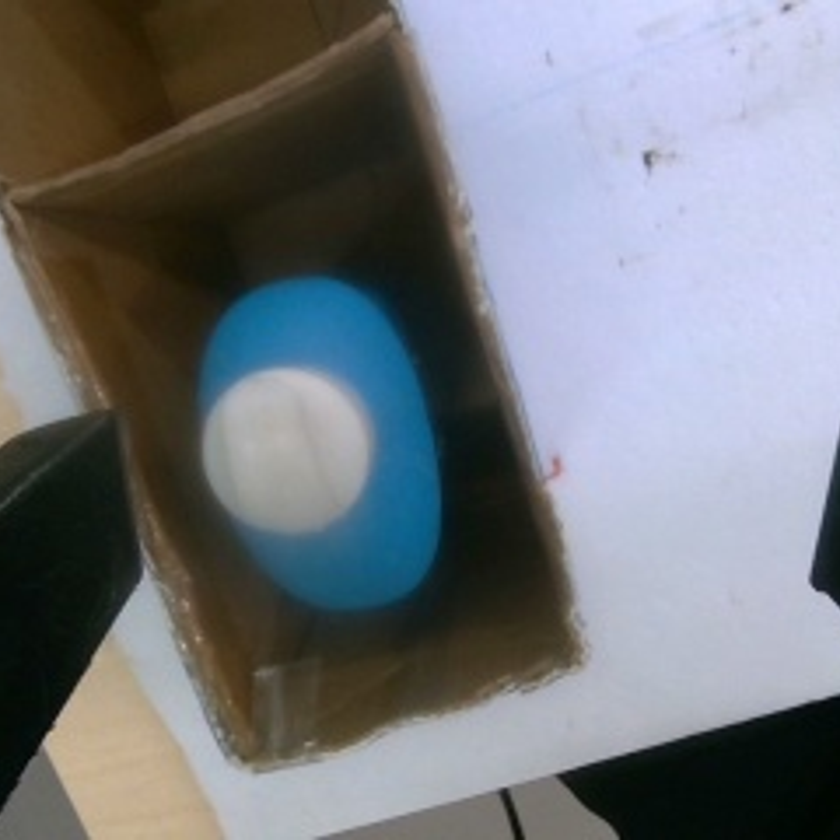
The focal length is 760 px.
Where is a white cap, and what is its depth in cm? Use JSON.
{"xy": [288, 428], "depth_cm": 14.1}
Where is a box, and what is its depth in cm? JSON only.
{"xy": [204, 138], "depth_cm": 17.7}
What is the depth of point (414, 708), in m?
0.193
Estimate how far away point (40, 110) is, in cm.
20.3
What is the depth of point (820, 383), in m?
0.321
